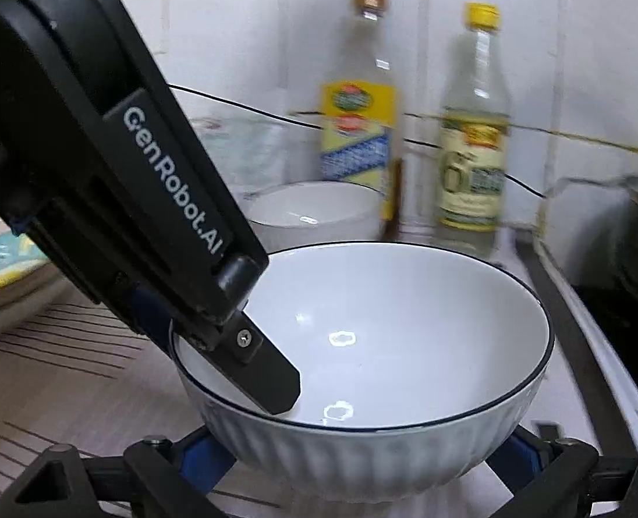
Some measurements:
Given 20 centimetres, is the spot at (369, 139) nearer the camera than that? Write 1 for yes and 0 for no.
0

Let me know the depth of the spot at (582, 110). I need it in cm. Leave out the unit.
37.9

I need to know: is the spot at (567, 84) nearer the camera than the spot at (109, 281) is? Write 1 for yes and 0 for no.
0

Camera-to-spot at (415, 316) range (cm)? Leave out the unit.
14.7

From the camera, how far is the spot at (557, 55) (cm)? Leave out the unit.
36.4

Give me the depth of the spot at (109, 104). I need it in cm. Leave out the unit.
7.0

